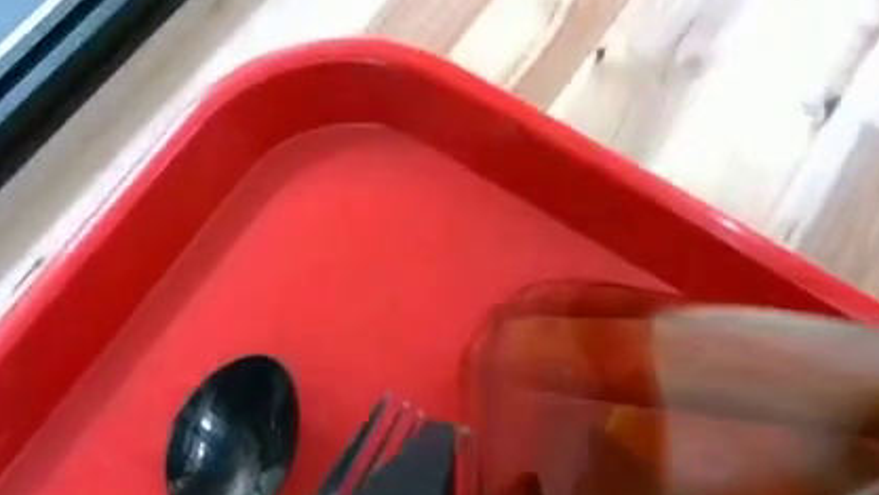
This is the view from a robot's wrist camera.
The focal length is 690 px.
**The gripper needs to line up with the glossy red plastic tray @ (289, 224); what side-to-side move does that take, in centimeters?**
6 centimeters to the left

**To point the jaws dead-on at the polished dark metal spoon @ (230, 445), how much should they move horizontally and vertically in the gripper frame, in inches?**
3 inches to the left / 2 inches down

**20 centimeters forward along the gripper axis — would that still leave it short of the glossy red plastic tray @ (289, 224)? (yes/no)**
no

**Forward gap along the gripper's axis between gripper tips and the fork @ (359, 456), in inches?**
4 inches

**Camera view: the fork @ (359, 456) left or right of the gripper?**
left

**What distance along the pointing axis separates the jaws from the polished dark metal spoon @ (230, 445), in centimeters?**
8 centimeters

